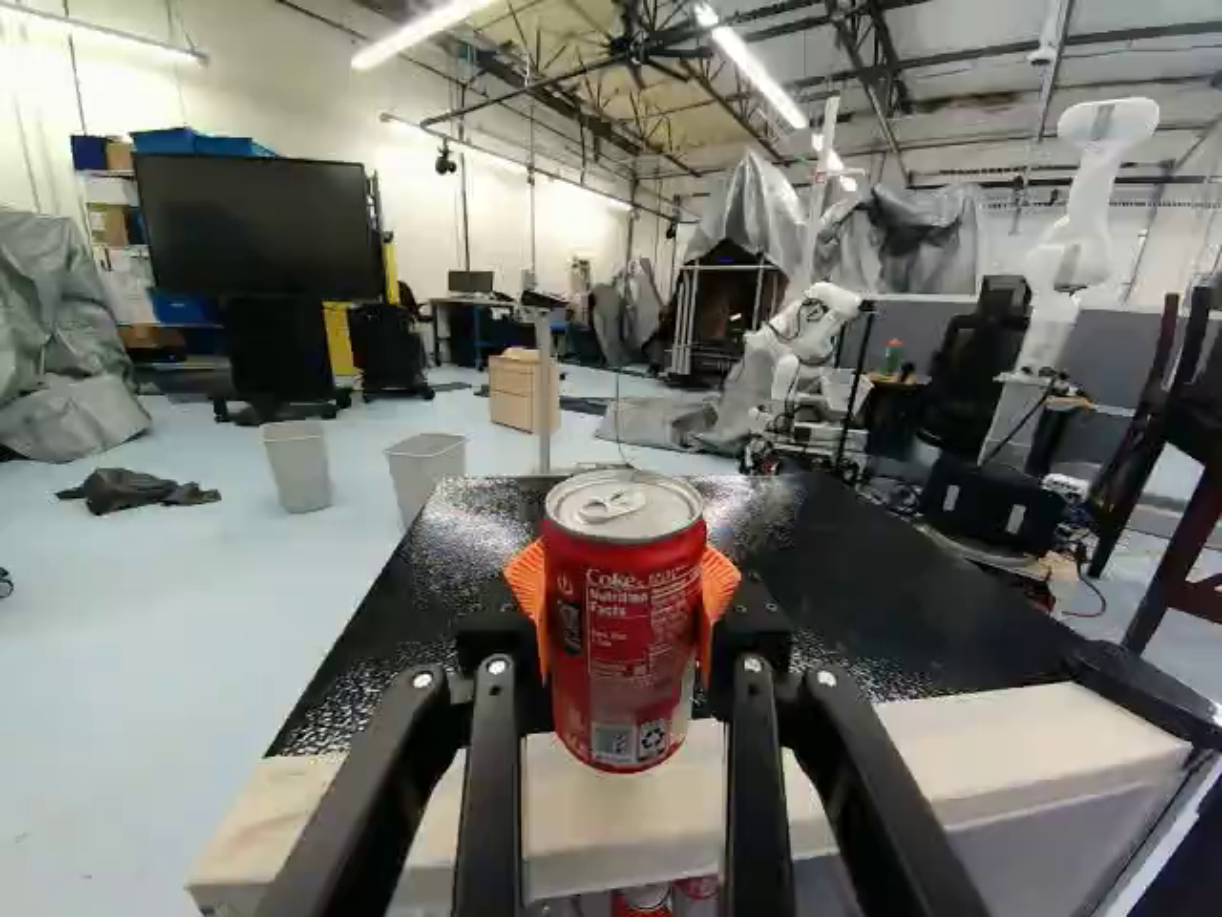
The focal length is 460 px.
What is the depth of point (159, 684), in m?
1.205
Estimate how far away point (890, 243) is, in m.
3.453
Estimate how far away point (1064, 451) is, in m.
2.350
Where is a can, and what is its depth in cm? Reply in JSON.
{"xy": [625, 535], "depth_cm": 13.6}
